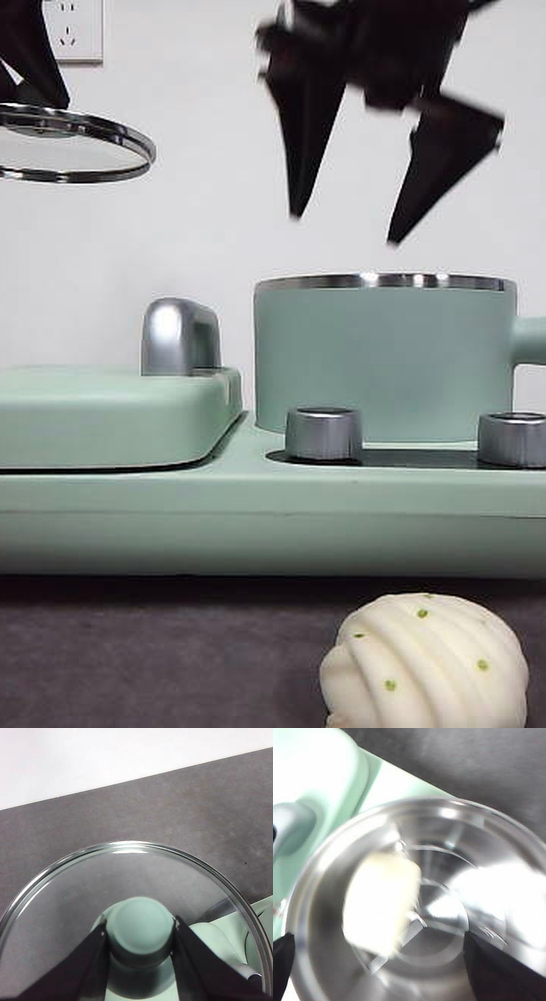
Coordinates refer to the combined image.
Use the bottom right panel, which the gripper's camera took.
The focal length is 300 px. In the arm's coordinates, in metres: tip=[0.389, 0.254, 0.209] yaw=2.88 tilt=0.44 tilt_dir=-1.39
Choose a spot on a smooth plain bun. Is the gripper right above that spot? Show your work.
Smooth plain bun: pixel (380, 901)
Where the gripper would land: (398, 921)
Gap right in the picture ≈ -0.010 m
Gap up in the picture ≈ 0.013 m
Picture right, in the arm's axes = (cos(yaw), sin(yaw)) = (cos(2.88), sin(2.88)) = (-0.966, 0.259)
Picture up, in the arm's axes = (-sin(yaw), cos(yaw)) = (-0.259, -0.966)
Move = gap right × picture right + gap up × picture up = -0.010 × (-0.966, 0.259) + 0.013 × (-0.259, -0.966) = (0.006, -0.015) m
New position = tip + move = (0.389, 0.254) + (0.006, -0.015) = (0.395, 0.239) m
Length of the move = √(0.006² + (-0.015)²) = 0.016 m
Lined up (within 0.02 m)? 0.016 < 0.02, so yes
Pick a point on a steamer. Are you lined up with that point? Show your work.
Steamer: pixel (426, 918)
Where the gripper would land: (398, 921)
Gap right in the picture ≈ 0.016 m
Gap up in the picture ≈ -0.001 m
Picture right, in the arm's axes = (cos(yaw), sin(yaw)) = (cos(2.88), sin(2.88)) = (-0.966, 0.259)
Picture up, in the arm's axes = (-sin(yaw), cos(yaw)) = (-0.259, -0.966)
Move = gap right × picture right + gap up × picture up = 0.016 × (-0.966, 0.259) + (-0.001) × (-0.259, -0.966) = (-0.015, 0.005) m
New position = tip + move = (0.389, 0.254) + (-0.015, 0.005) = (0.374, 0.259) m
Length of the move = √((-0.015)² + 0.005²) = 0.016 m
Lined up (within 0.02 m)? 0.016 < 0.02, so yes
